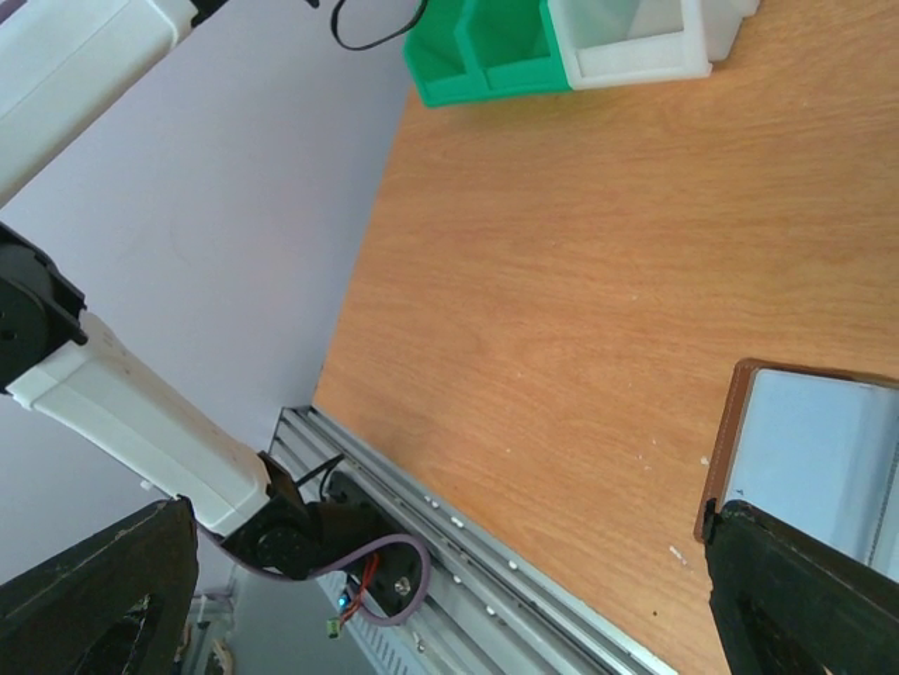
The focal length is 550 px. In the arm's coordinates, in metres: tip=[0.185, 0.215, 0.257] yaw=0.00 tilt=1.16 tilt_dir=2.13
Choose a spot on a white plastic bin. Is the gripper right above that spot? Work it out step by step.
White plastic bin: at (653, 41)
Going straight down, the gripper lands at: (894, 570)
Offset right in the picture: about -0.026 m
Offset up in the picture: about 0.318 m
Picture right, in the arm's axes = (cos(yaw), sin(yaw)) = (cos(0.00), sin(0.00)) = (1.000, 0.000)
Picture up, in the arm's axes = (-sin(yaw), cos(yaw)) = (0.000, 1.000)
Move = offset right * picture right + offset up * picture up = -0.026 * (1.000, 0.000) + 0.318 * (0.000, 1.000) = (-0.026, 0.318) m
New position = tip + move = (0.185, 0.215) + (-0.026, 0.318) = (0.159, 0.533) m
Distance to move = sqrt((-0.026)^2 + 0.318^2) = 0.319 m
Lined up (within 0.02 m)? 0.319 >= 0.02, so no
